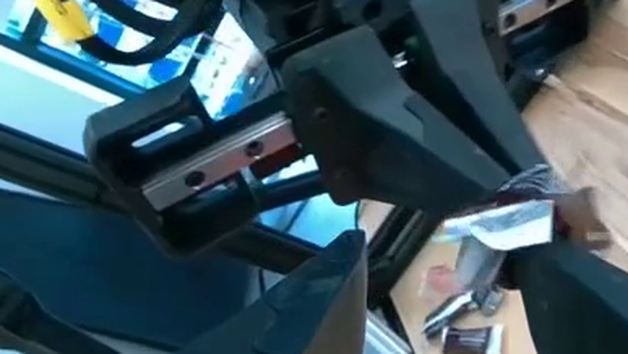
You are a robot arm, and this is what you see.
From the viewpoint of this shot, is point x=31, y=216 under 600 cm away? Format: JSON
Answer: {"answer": true}
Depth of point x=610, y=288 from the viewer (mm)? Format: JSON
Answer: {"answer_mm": 71}
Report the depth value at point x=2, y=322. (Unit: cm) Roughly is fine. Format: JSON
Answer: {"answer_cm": 60}
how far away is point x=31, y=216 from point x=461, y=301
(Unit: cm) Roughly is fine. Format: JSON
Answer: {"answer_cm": 308}
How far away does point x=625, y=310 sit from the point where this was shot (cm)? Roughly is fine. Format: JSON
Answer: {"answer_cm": 6}
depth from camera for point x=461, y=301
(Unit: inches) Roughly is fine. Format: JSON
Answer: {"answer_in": 20}
